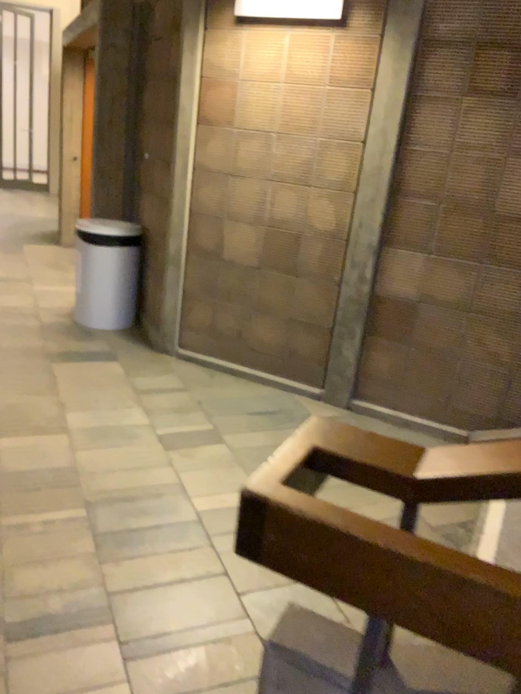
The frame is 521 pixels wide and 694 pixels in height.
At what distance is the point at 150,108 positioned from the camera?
4370mm

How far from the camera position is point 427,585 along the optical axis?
0.79 m

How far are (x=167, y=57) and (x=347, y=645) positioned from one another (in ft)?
12.3

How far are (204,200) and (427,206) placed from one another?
51.8 inches

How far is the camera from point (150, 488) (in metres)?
2.54

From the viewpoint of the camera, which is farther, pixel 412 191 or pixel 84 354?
pixel 84 354

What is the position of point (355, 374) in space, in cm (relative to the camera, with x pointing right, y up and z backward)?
(54, -15, -346)

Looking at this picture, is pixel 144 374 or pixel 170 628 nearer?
pixel 170 628

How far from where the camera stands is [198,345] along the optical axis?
3.92 m

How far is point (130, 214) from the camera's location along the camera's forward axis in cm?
471

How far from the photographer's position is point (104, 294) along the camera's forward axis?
427 cm

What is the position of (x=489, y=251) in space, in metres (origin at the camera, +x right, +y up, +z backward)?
(1.12, 0.47, -3.00)

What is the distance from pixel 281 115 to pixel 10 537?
8.06 feet

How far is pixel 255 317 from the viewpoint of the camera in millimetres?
3683

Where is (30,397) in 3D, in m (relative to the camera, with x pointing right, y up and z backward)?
(-1.20, -0.26, -3.20)

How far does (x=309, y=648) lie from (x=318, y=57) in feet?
9.39

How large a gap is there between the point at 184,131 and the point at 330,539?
317 cm

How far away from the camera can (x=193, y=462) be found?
2.78 metres

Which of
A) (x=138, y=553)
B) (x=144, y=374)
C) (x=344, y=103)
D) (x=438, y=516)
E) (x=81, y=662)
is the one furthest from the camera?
(x=144, y=374)

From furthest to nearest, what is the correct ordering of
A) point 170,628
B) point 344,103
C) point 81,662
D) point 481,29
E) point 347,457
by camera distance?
point 344,103, point 481,29, point 170,628, point 81,662, point 347,457

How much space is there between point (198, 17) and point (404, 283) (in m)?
1.85

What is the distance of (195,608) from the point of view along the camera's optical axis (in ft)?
6.32

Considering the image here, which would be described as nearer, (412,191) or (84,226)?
(412,191)
